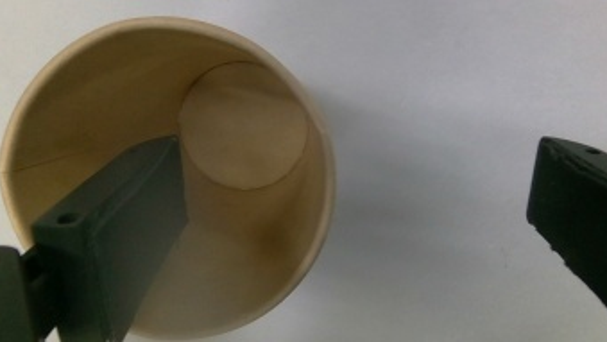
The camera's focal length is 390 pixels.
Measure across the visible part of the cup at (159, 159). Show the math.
True size ≈ 7.1 cm
Endpoints: (42, 70), (305, 272)
Size in pixels = sqrt((305 - 42)^2 + (272 - 70)^2) = 332 px
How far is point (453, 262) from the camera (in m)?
0.173
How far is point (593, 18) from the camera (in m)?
0.153
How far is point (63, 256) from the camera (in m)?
0.058
